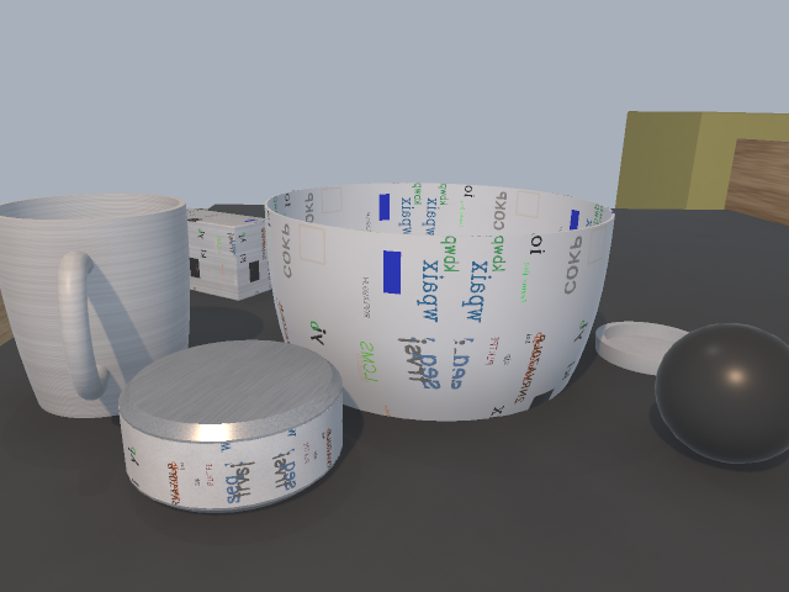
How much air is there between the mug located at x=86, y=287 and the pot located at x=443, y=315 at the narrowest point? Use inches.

1.5 inches

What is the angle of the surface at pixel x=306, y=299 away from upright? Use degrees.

4 degrees

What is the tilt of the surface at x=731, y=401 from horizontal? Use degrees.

76 degrees

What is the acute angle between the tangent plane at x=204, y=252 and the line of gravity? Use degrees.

0 degrees

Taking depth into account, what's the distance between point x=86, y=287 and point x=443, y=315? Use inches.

5.5 inches

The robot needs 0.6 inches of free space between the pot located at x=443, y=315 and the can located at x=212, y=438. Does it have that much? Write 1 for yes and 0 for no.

0

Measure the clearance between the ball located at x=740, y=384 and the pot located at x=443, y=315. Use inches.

1.5 inches

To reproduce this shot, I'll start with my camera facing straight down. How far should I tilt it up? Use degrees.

73 degrees

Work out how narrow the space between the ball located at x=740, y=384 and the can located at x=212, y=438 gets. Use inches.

5.2 inches

